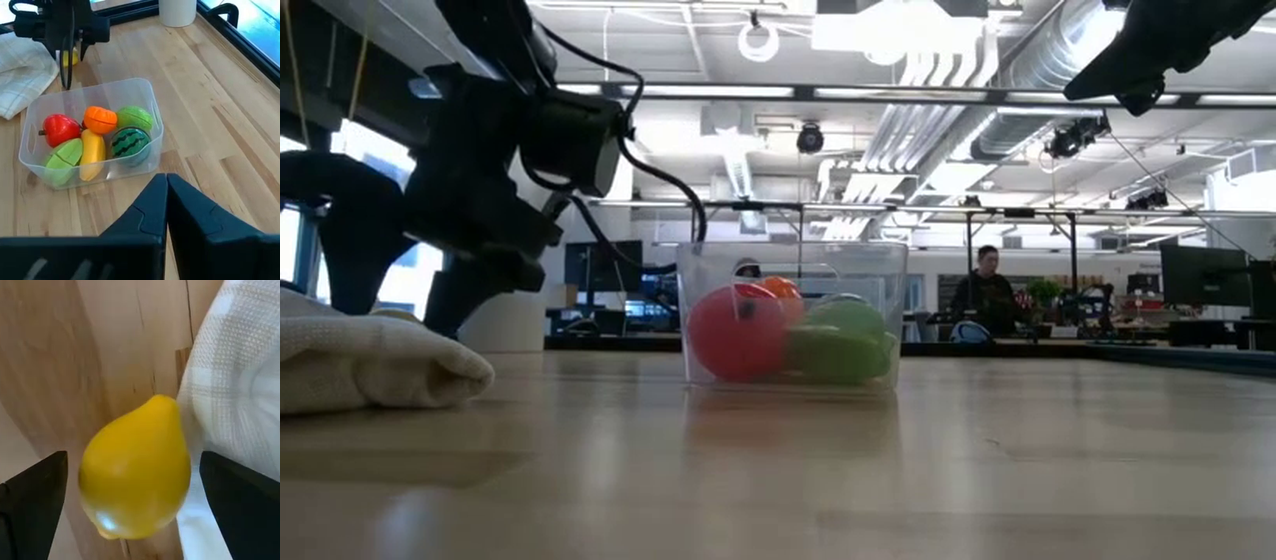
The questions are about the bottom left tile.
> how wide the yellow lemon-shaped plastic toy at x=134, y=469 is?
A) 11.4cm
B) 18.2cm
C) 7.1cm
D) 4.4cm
D
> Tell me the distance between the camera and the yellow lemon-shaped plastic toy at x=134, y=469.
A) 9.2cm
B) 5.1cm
A
